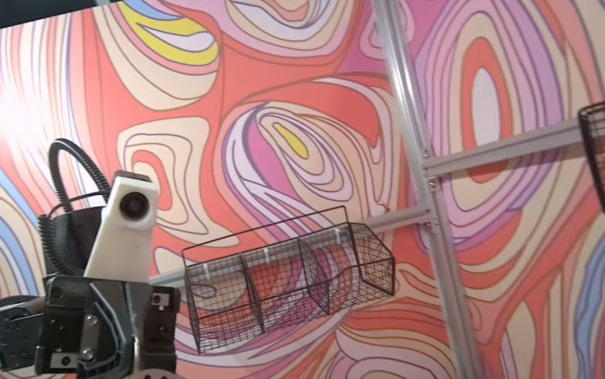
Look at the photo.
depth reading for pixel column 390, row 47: 836 mm.
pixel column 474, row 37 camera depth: 688 mm.
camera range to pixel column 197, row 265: 658 mm.
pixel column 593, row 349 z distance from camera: 601 mm.
